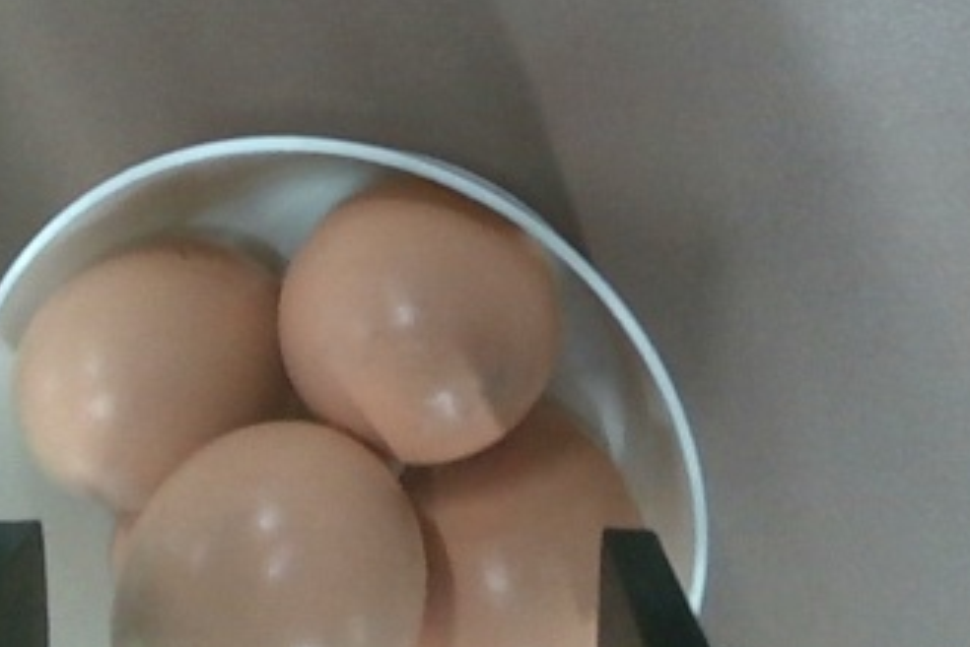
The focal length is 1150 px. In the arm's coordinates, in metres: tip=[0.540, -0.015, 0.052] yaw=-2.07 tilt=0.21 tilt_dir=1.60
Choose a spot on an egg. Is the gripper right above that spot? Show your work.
Egg: at (267, 595)
Where the gripper would land: (331, 586)
Offset right in the image ≈ -0.004 m
Offset up in the image ≈ 0.008 m
Image right, in the arm's axes = (cos(yaw), sin(yaw)) = (cos(-2.07), sin(-2.07)) = (-0.479, -0.878)
Image up, in the arm's axes = (-sin(yaw), cos(yaw)) = (0.878, -0.479)
Move = offset right * image right + offset up * image up = -0.004 * (-0.479, -0.878) + 0.008 * (0.878, -0.479) = (0.009, 0.000) m
New position = tip + move = (0.540, -0.015) + (0.009, 0.000) = (0.549, -0.015) m
Distance to move = sqrt(0.009^2 + 0.000^2) = 0.009 m
Lined up (within 0.02 m)? 0.009 < 0.02, so yes
